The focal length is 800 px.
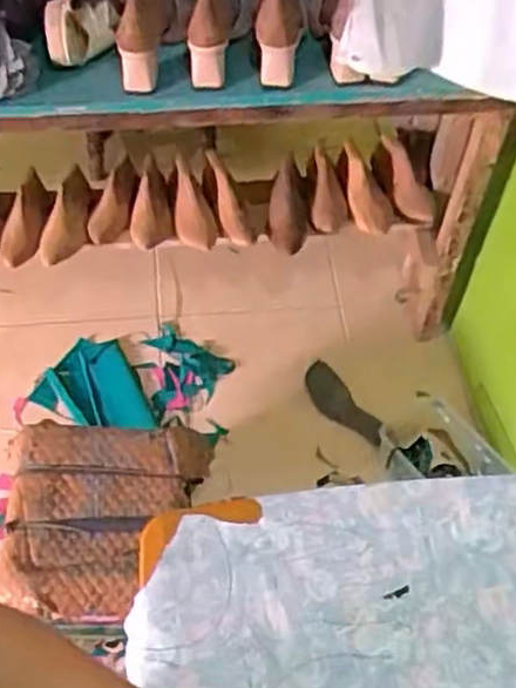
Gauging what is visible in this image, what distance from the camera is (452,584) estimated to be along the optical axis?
0.66 m

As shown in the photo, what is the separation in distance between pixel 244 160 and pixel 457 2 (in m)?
0.75

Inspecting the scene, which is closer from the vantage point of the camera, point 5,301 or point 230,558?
point 230,558

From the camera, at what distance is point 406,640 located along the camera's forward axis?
62.2 cm

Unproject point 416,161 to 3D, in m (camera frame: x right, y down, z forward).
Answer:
(0.360, -0.404, 1.933)

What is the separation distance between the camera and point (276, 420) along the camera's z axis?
1.61 m

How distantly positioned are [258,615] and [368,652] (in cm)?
9.2

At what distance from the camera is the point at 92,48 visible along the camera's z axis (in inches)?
50.63

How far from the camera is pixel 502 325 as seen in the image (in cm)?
163.5

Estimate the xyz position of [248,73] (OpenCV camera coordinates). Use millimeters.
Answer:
(-17, -410, 1320)

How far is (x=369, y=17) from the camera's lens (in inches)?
48.64

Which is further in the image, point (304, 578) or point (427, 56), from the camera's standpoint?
point (427, 56)

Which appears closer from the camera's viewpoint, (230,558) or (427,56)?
(230,558)

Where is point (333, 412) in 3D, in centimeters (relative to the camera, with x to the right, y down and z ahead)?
(15.0, 14.1, 160.7)

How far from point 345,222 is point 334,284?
10.21 inches

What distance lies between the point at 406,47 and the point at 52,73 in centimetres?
53.4

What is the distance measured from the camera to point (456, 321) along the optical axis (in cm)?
172.4

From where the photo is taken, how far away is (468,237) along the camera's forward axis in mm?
1586

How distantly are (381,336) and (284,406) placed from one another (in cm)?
34.1

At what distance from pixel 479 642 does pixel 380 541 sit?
113mm

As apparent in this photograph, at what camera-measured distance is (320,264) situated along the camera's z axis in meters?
1.87

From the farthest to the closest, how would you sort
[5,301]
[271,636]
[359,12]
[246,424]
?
1. [5,301]
2. [246,424]
3. [359,12]
4. [271,636]

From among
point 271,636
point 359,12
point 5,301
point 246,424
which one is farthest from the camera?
point 5,301
